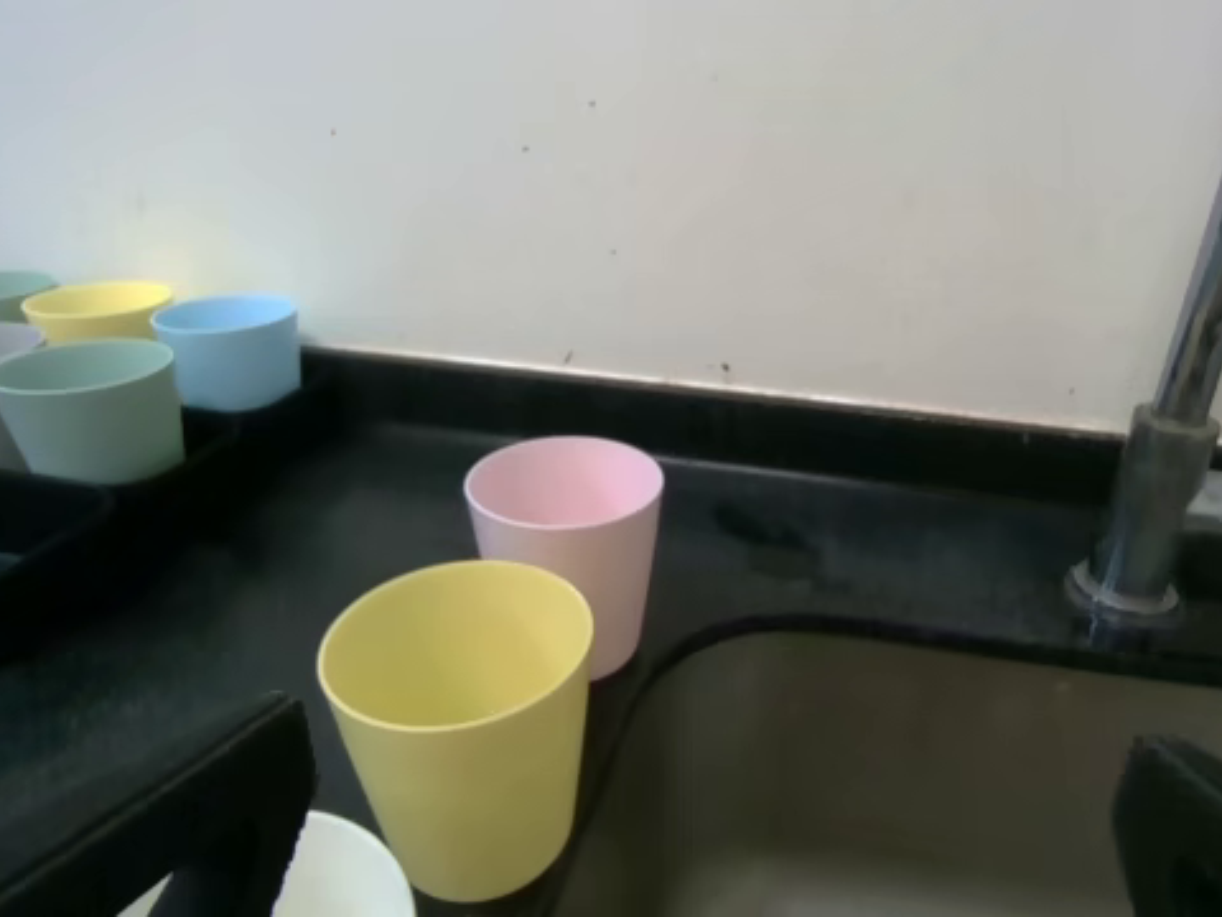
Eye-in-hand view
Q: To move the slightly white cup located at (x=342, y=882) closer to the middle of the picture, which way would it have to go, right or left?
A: right
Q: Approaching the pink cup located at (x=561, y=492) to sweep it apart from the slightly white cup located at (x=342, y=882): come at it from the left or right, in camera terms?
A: left
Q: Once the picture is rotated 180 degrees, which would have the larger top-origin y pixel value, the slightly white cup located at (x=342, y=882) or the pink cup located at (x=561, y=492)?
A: the pink cup
